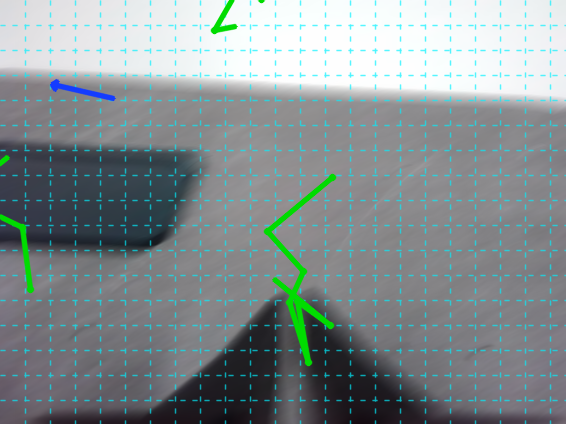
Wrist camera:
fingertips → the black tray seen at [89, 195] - 31 centimetres
